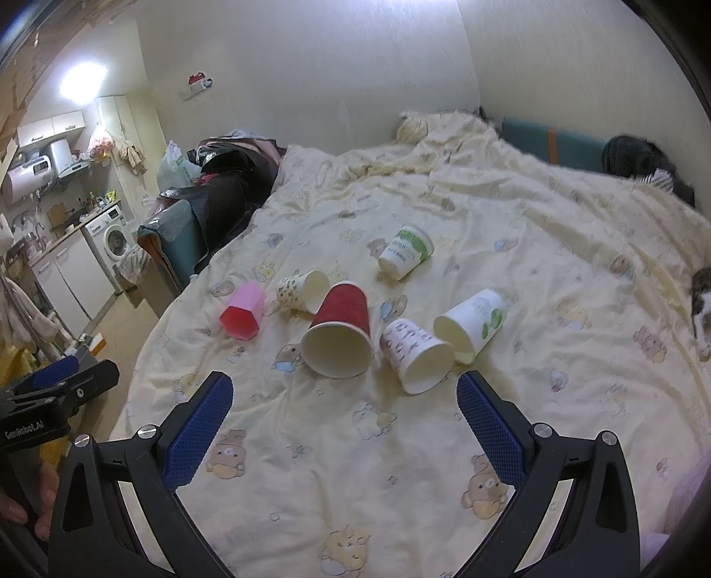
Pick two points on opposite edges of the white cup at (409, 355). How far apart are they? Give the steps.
Real size ≈ 5.9 cm
Edges: (391, 366), (439, 339)
Apparent size = √((439 - 391)² + (366 - 339)²) = 55 px
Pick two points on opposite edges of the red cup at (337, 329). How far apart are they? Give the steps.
Real size ≈ 7.7 cm
Edges: (314, 316), (372, 349)
Apparent size = √((372 - 314)² + (349 - 316)²) = 67 px
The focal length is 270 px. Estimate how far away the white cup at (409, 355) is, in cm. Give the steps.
Depth = focal length × real size / apparent size = 270 × 5.9 / 55 = 29.0 cm
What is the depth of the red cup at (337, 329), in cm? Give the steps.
Depth = focal length × real size / apparent size = 270 × 7.7 / 67 = 31.0 cm
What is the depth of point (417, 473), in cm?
21.5
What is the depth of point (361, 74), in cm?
122.8
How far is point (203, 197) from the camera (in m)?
0.695
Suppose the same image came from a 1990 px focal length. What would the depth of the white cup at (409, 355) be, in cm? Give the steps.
Depth = focal length × real size / apparent size = 1990 × 5.9 / 55 = 213.5 cm
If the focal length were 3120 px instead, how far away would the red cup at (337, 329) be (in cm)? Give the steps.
Depth = focal length × real size / apparent size = 3120 × 7.7 / 67 = 358.6 cm
